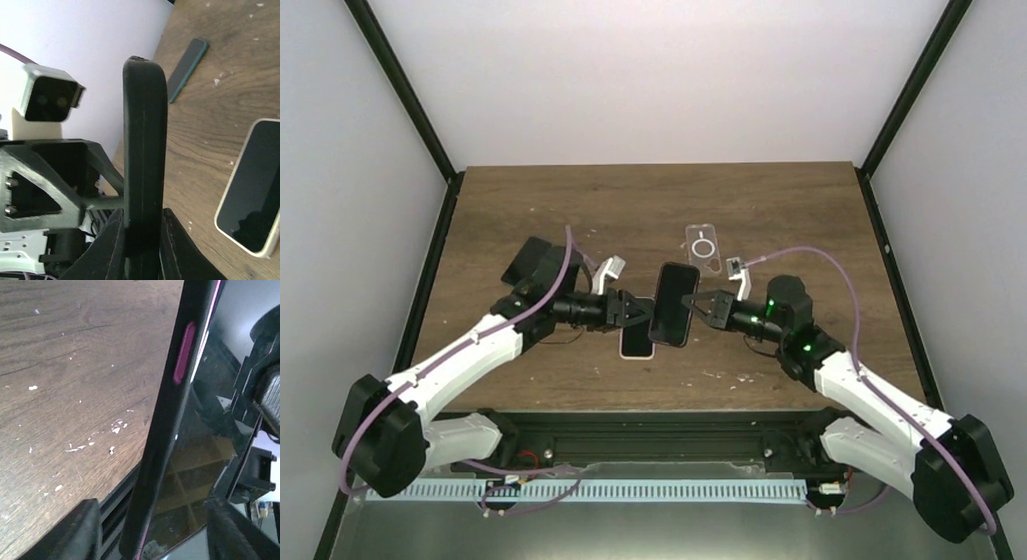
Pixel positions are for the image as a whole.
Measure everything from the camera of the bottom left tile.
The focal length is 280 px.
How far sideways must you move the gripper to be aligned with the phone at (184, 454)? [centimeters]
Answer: Right 1.1 cm.
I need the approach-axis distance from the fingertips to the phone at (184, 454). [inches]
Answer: 0.6 in.
